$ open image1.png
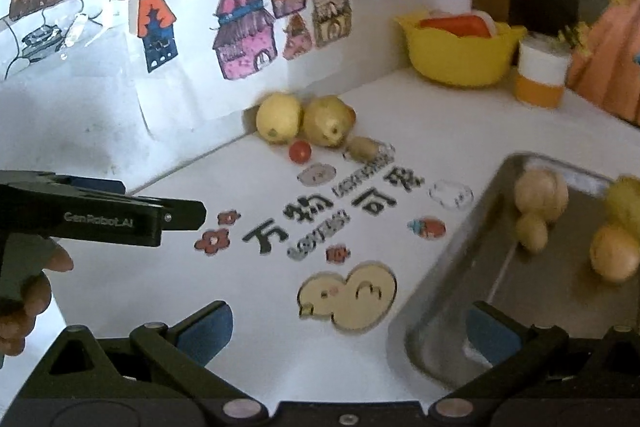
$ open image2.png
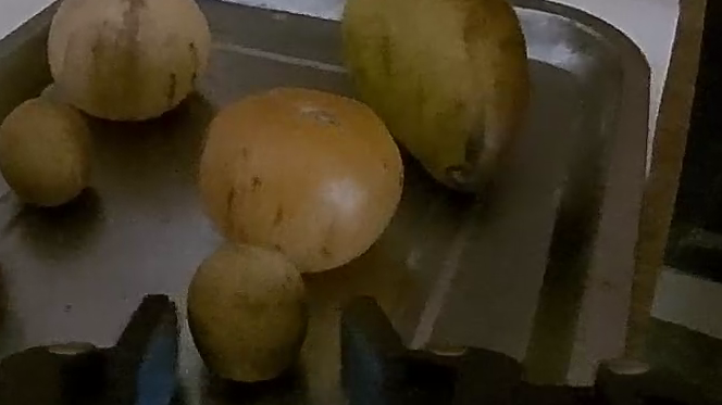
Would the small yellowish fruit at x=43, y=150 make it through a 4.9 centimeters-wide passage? Yes.
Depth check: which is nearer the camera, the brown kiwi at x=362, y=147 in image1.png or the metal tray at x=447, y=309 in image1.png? Should be the metal tray.
